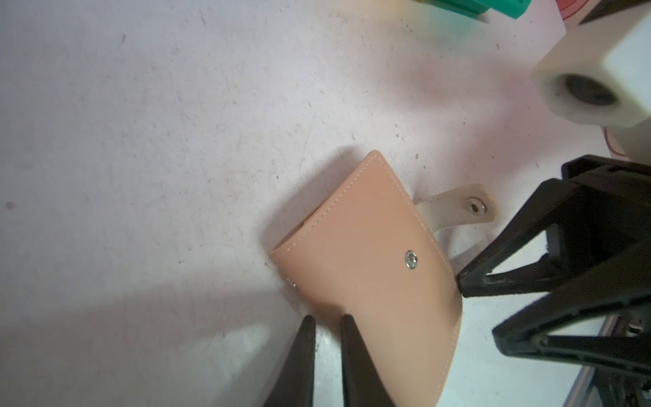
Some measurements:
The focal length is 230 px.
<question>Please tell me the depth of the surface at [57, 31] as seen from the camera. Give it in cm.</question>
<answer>8.0 centimeters</answer>
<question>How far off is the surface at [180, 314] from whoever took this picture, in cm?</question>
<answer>8.3 centimeters</answer>
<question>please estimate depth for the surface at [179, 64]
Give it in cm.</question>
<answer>9.6 centimeters</answer>
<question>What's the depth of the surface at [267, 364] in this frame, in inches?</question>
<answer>3.7 inches</answer>
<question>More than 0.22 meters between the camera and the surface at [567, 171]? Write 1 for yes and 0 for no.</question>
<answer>0</answer>
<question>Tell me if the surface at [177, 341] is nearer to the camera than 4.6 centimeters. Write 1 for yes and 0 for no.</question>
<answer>0</answer>
